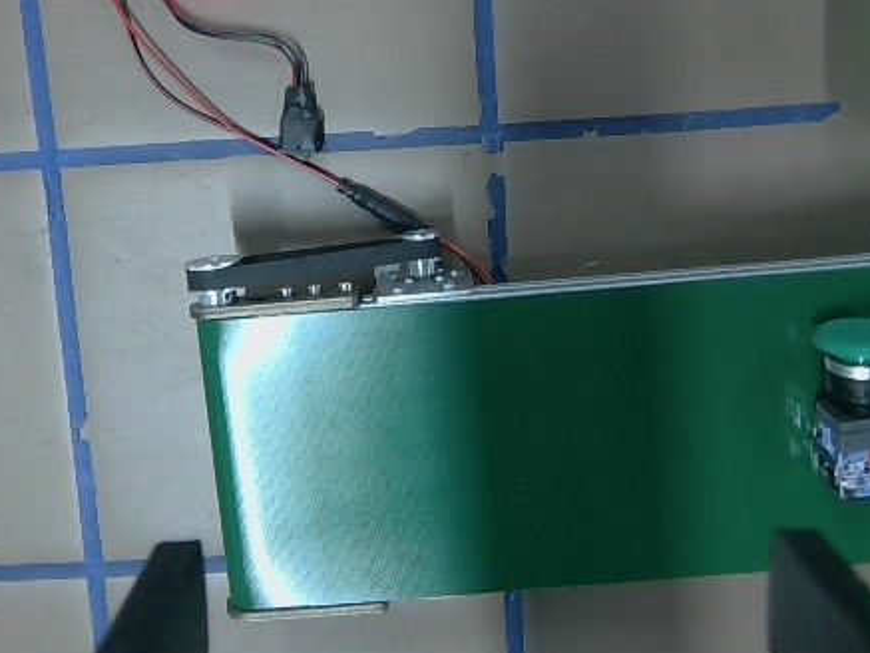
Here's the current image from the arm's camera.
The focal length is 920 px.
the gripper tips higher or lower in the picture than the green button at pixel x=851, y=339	Lower.
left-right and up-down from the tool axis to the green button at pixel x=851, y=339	18.9 centimeters to the right, 2.5 centimeters down.
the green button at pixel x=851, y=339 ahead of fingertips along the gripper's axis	26.5 centimeters.
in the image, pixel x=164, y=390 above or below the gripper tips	Above.
